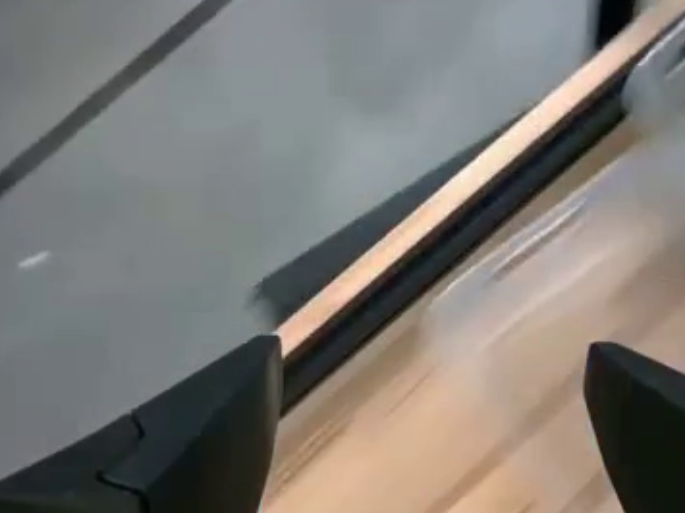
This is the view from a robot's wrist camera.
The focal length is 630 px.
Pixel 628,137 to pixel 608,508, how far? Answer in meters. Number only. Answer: 0.21
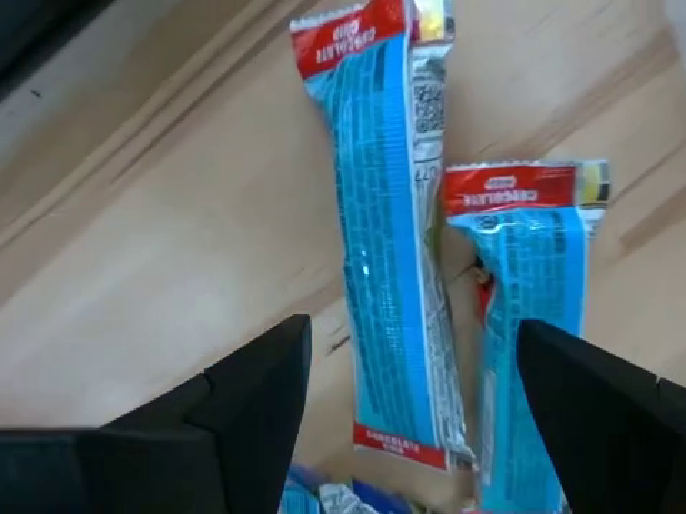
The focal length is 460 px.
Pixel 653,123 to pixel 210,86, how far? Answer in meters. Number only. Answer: 0.13
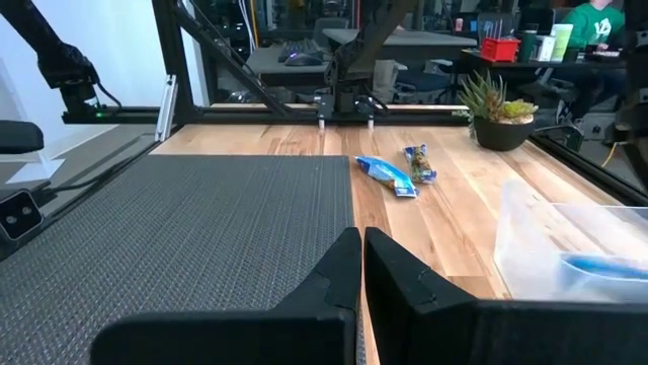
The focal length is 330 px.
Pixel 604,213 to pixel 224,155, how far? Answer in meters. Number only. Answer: 0.55
